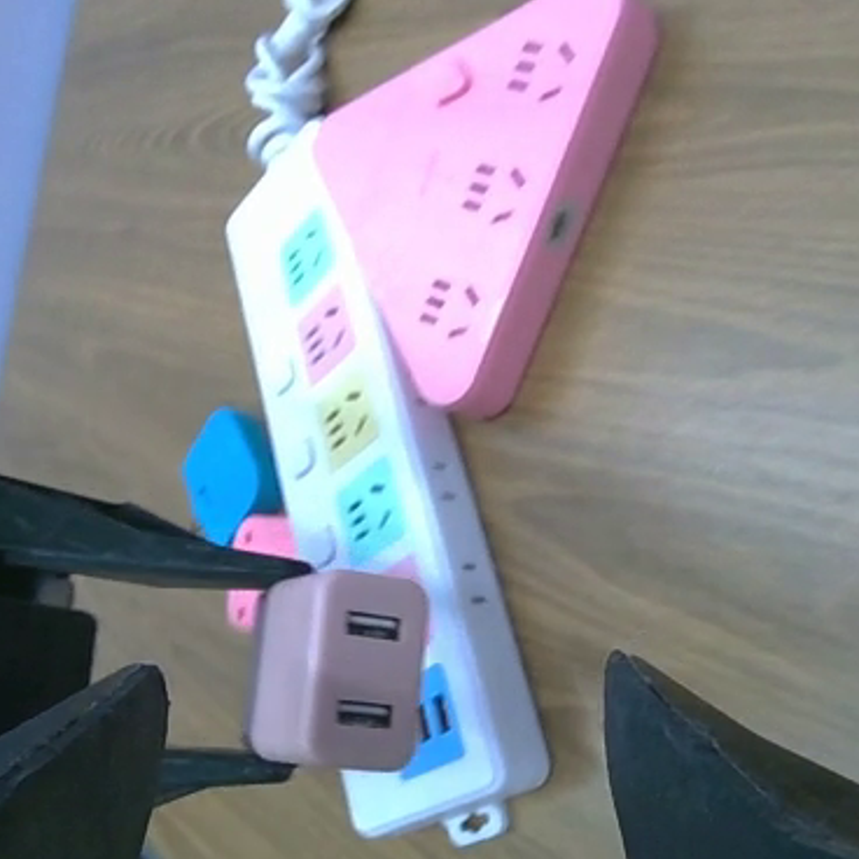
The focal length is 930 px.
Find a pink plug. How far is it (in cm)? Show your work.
Location: (341, 633)
Edge pixels: (330, 764), (346, 571)
Apparent size = sqrt((346 - 330)**2 + (764 - 571)**2) = 194 px
Actual size ~ 3.8 cm
Depth = focal length * actual size / apparent size = 930 * 3.8 / 194 = 18.2 cm
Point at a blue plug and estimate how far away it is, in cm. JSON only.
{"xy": [232, 482], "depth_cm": 45.2}
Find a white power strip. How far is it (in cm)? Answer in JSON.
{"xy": [376, 491], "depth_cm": 35.2}
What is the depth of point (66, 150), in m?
0.688
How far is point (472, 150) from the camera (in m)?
0.322
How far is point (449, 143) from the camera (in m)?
0.328
